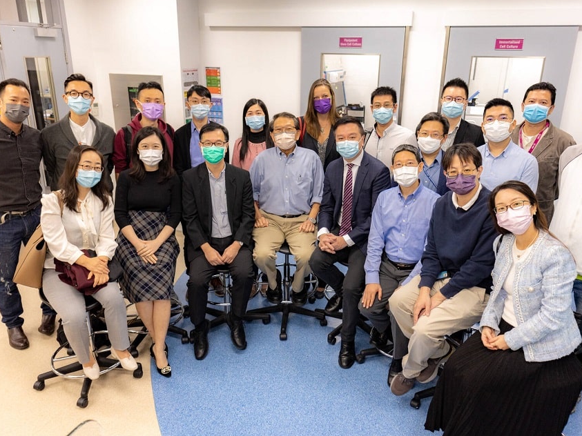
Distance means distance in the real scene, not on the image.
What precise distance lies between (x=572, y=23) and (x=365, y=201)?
248cm

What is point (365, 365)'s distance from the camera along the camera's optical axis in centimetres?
308

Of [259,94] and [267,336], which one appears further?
[259,94]

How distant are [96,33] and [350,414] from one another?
4.67 m

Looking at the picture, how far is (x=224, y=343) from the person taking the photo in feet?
10.9

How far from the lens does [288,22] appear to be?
4551mm

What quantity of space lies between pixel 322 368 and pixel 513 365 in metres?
1.33

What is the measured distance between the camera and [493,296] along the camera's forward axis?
7.50ft

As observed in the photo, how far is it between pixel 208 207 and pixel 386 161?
4.72 ft

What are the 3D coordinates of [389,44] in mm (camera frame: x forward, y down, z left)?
(4307, -1713, -968)

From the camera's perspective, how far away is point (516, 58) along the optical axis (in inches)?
157

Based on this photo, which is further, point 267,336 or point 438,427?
point 267,336

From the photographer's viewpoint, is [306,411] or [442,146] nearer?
[306,411]

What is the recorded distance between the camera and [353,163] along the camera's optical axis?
324 centimetres

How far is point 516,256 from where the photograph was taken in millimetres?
2191

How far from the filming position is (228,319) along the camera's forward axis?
345 centimetres

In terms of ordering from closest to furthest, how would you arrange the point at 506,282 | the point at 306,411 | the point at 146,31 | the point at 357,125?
1. the point at 506,282
2. the point at 306,411
3. the point at 357,125
4. the point at 146,31

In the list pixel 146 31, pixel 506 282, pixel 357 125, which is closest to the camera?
pixel 506 282

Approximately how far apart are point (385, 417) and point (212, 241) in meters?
1.69

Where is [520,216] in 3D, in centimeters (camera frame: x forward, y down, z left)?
(209, -1, -110)

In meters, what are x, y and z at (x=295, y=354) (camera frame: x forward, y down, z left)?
(3.18, 0.99, -0.04)

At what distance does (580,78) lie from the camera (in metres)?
3.87

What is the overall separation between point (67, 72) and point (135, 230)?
8.55 feet
